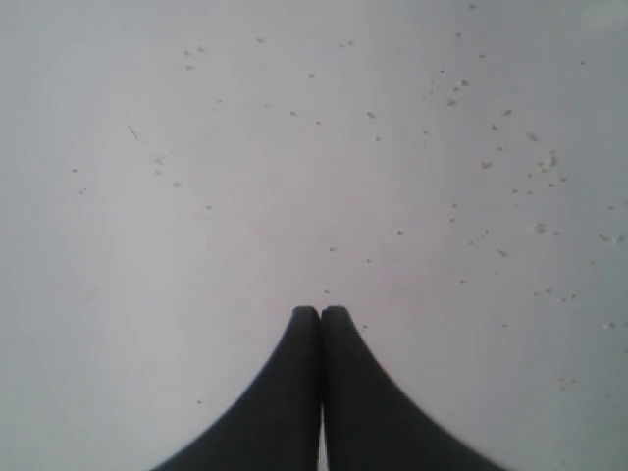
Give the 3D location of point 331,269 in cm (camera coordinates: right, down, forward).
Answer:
(0.9, 2.7, 22.9)

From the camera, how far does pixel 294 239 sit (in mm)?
225

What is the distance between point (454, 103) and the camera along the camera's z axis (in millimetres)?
216

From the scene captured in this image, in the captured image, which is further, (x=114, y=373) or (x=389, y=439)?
(x=114, y=373)

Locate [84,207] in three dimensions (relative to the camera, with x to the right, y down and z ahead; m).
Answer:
(-0.102, -0.003, 0.217)

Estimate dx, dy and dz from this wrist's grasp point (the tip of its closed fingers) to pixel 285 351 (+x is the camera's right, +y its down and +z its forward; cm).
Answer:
(-0.7, -0.5, -2.7)

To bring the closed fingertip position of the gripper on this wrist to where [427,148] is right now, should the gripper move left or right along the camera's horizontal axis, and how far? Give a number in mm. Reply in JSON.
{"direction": "right", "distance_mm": 50}

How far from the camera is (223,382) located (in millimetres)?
238

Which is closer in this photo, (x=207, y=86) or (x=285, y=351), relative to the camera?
(x=285, y=351)

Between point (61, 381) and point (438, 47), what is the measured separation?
234 millimetres

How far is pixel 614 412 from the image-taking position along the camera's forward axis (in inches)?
9.91

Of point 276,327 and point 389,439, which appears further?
point 276,327

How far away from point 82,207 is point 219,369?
0.10 meters

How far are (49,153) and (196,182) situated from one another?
6.3 centimetres

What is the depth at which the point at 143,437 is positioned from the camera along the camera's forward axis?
0.24 m

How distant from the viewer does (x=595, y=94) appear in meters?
0.22

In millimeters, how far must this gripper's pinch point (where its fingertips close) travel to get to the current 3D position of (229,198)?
114

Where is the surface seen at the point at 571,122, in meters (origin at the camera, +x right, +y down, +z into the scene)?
(0.117, -0.041, 0.220)

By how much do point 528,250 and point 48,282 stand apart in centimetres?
22.4

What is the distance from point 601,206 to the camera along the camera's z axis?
228mm

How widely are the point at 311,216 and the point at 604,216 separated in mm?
138

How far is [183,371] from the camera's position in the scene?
0.775 feet

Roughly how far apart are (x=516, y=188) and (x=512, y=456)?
141 mm

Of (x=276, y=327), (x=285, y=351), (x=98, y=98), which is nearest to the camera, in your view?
(x=285, y=351)

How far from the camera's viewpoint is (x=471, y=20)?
0.21 m

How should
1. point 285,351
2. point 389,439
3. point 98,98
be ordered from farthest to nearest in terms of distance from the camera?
point 98,98 > point 285,351 > point 389,439

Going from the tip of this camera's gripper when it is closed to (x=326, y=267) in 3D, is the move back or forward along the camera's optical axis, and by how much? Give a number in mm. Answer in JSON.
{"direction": "forward", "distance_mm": 109}
